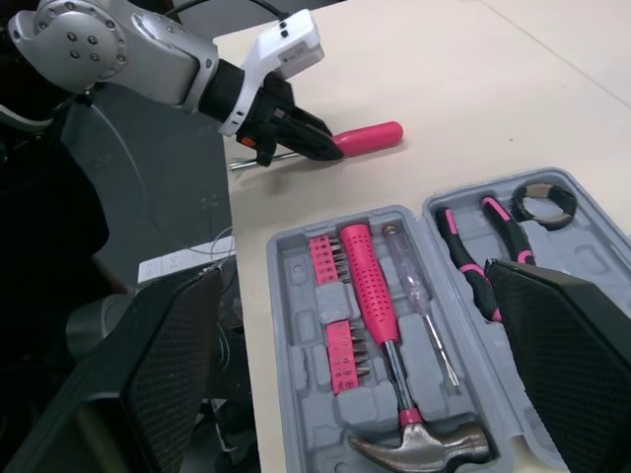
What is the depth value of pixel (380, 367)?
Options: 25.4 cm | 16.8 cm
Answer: 25.4 cm
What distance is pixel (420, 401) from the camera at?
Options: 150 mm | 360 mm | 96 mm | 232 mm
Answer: 232 mm
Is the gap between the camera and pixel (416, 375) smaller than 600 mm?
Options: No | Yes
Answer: Yes
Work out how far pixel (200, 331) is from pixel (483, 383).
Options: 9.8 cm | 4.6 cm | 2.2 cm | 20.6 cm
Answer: 20.6 cm
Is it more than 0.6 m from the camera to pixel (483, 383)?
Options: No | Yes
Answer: No
